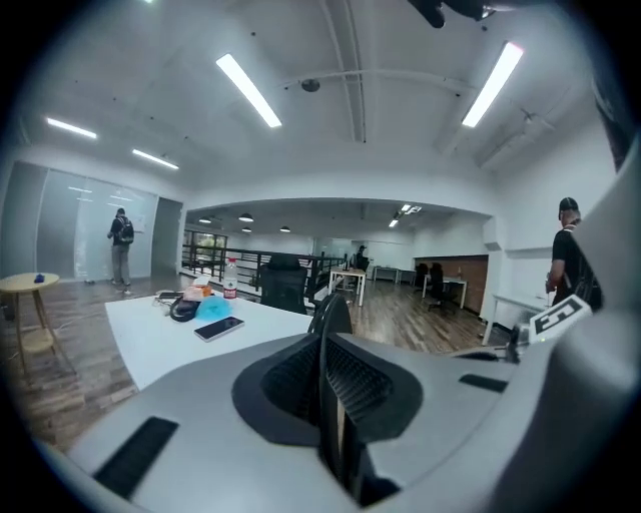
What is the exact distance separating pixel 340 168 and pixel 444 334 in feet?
11.536

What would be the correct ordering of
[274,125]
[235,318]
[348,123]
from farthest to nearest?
[348,123] > [274,125] > [235,318]

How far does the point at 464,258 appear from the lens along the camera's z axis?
3.239m

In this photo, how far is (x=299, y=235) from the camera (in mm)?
5712

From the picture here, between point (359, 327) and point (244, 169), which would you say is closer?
point (359, 327)

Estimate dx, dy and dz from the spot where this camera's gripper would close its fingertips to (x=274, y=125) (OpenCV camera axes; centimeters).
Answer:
(-72.2, -196.4, 161.8)

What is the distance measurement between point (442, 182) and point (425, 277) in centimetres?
322.9

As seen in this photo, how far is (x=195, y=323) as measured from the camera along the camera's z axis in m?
0.449

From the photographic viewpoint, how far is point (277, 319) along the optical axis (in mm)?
649

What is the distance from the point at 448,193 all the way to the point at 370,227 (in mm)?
3312

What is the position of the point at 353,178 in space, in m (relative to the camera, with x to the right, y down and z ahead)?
(0.557, -1.523, 2.715)

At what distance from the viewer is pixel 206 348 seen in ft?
1.136

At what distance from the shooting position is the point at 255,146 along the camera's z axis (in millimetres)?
3052

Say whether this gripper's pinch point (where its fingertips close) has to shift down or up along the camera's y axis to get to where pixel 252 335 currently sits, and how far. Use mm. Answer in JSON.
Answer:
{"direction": "down", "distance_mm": 229}

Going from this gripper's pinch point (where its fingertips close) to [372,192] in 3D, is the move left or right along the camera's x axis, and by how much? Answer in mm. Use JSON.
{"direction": "right", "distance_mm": 881}

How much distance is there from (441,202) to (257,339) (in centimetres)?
324.6

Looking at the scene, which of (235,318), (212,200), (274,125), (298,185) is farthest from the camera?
(212,200)

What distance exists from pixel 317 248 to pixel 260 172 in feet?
11.416

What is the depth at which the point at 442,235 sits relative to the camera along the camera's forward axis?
14.471 feet

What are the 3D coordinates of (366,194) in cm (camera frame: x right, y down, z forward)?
(78.0, -116.9, 265.6)

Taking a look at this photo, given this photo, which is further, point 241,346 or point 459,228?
point 459,228

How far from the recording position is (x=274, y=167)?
10.302ft

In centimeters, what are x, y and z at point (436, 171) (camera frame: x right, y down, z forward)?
(214.6, -164.5, 228.7)

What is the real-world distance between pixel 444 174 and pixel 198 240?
7787mm

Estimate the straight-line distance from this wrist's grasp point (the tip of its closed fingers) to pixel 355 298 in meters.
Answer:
4.049

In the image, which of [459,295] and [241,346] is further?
[459,295]

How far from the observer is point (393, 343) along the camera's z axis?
5.743 feet
